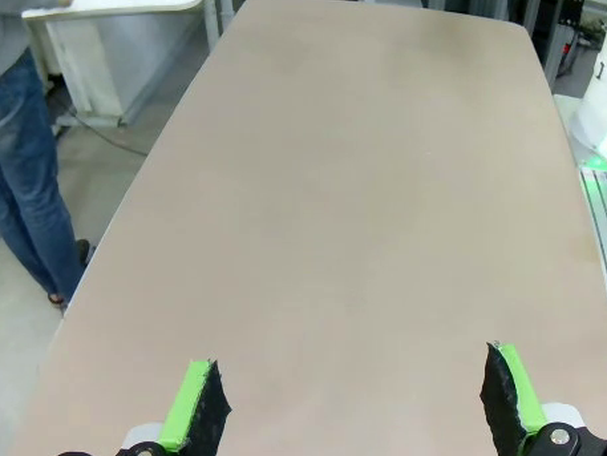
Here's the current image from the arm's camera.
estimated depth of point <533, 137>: 66 cm.
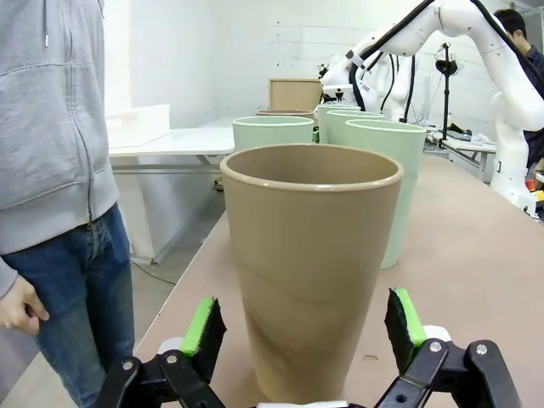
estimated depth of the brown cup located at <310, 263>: 12 cm.
